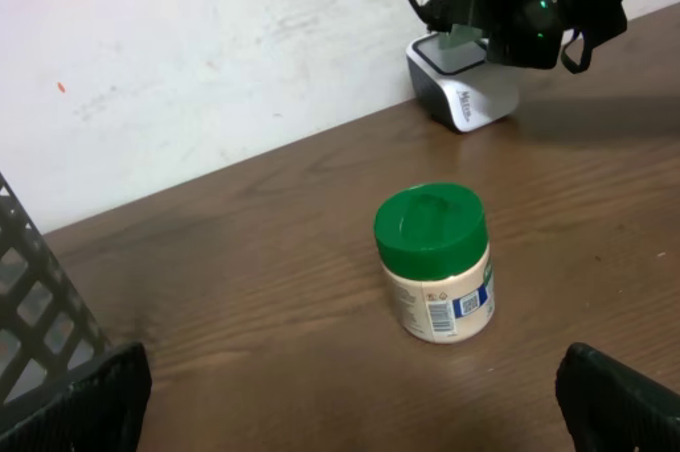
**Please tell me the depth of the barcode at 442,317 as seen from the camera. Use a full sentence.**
Relative to the camera, the barcode at 442,317 sits at a depth of 26.0cm.

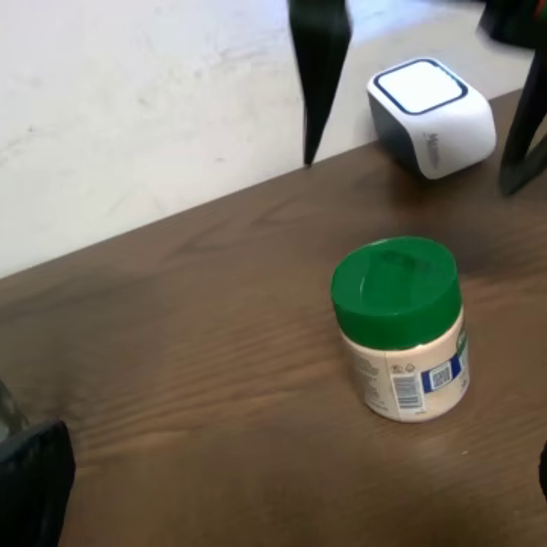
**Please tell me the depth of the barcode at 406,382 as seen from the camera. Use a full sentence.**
Relative to the camera, the barcode at 406,382 sits at a depth of 25.6cm.

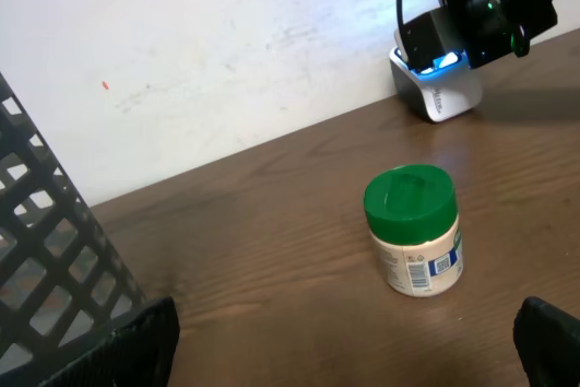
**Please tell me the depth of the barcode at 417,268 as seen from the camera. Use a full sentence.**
Relative to the camera, the barcode at 417,268 sits at a depth of 25.6cm.

